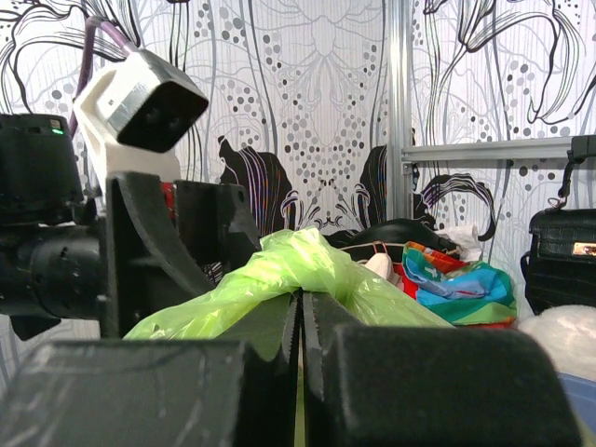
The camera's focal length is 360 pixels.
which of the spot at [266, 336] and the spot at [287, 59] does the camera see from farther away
spot at [287, 59]
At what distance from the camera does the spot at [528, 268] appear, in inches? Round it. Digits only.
22
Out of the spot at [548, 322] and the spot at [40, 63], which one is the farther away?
spot at [40, 63]
